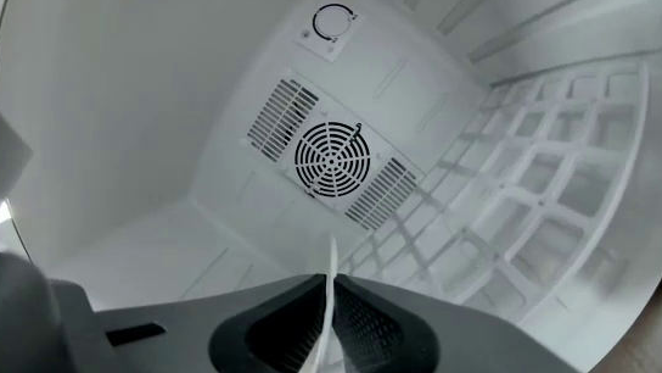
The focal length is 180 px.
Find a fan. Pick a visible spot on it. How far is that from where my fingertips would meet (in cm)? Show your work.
Where the fingertips would meet: pixel (321, 273), depth ≈ 10.7 cm
Fan: pixel (331, 152), depth ≈ 19.9 cm
Forward = object depth - fingertip depth = 19.9 - 10.7 = 9.2 cm
Right of the fingertips ≈ 0.5 cm
Down from the fingertips ≈ -9.1 cm
Total distance = sqrt(forward^2 + right^2 + down^2) = sqrt(9.2^2 + 0.5^2 + (-9.1)^2) = 12.9 cm
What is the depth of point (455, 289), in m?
0.218
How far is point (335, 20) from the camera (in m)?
0.158
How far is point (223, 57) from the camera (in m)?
0.141
